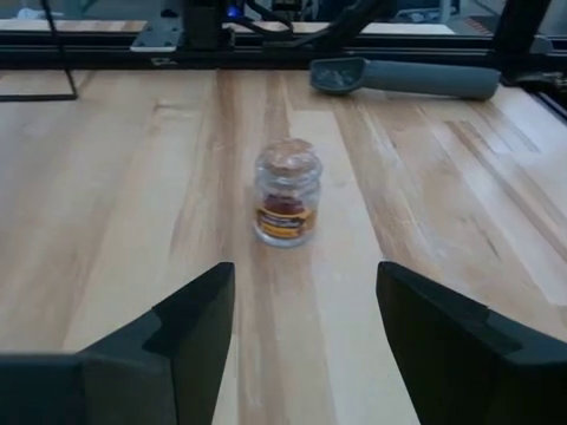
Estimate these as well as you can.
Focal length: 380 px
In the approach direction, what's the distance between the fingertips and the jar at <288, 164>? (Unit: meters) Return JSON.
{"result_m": 0.116}
